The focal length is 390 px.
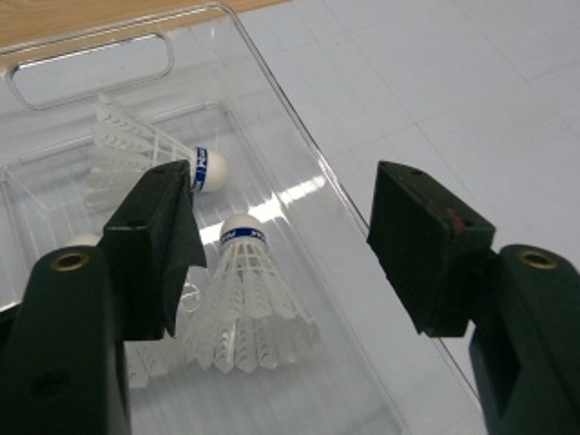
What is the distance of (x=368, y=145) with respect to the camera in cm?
28.7

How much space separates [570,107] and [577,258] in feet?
0.46

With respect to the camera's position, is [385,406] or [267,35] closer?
[385,406]

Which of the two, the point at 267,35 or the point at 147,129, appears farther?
the point at 267,35

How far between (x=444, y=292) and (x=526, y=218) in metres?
0.24

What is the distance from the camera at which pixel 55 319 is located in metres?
0.06

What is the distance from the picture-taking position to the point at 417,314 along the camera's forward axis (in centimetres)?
9.3

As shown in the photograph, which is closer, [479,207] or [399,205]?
[399,205]

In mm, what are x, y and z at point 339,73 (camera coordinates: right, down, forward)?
(39, -114, 313)

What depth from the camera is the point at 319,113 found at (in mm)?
293

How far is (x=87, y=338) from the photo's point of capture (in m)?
0.06

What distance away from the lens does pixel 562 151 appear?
1.038 ft

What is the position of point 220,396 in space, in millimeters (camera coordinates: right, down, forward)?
(-36, 92, 200)

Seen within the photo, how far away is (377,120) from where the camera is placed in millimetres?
298

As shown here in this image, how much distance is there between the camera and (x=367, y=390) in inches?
8.48

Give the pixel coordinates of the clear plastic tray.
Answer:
(305, 164)

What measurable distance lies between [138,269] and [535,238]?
0.921ft

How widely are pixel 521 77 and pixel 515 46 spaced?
0.04 meters
